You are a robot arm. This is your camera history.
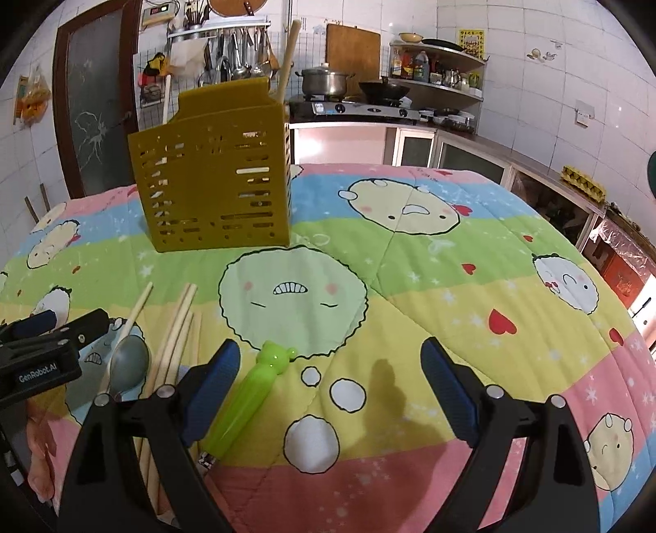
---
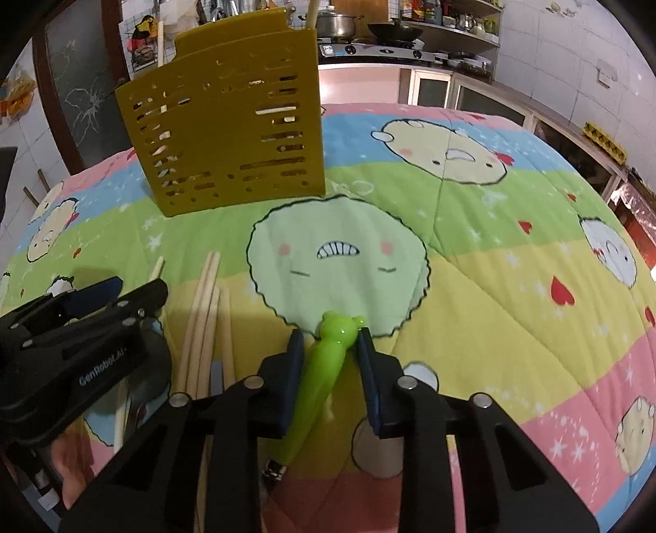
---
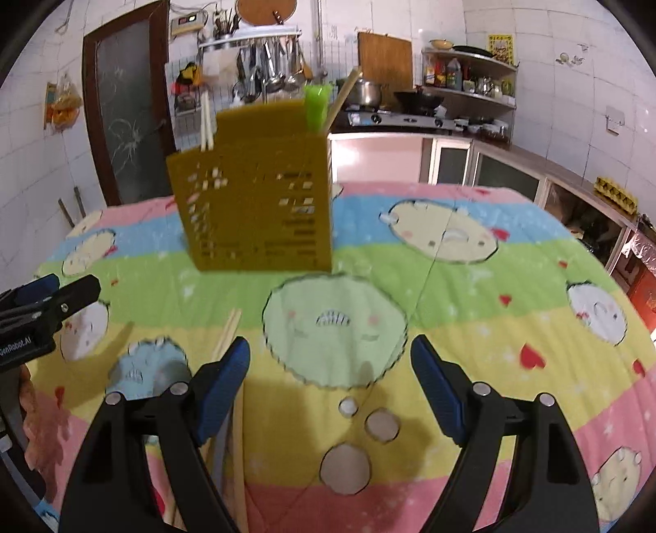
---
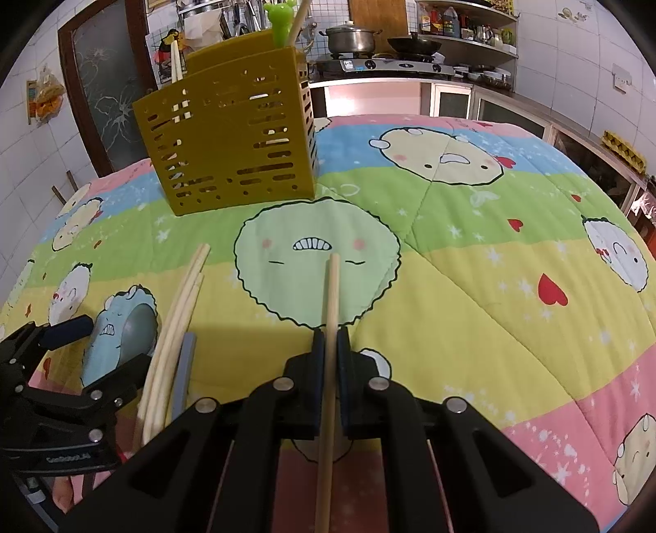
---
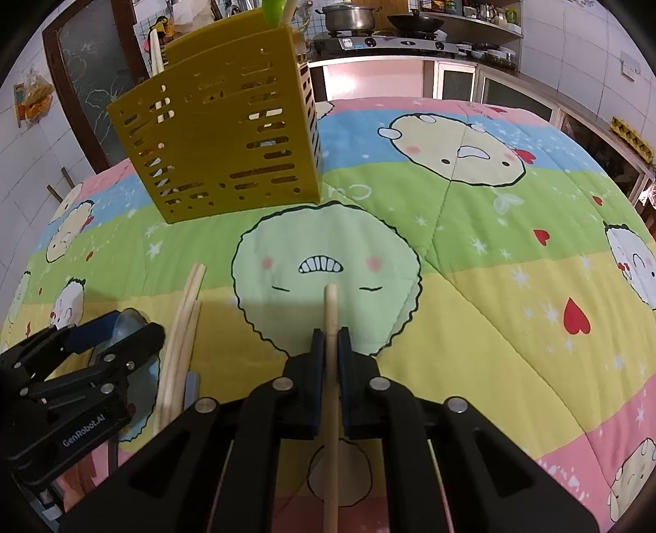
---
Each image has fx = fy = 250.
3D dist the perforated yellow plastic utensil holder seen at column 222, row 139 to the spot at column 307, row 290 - 4.6 inches
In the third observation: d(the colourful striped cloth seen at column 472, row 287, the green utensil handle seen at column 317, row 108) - 8.0 inches
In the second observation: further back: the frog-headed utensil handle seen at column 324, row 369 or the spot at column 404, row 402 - The frog-headed utensil handle seen at column 324, row 369
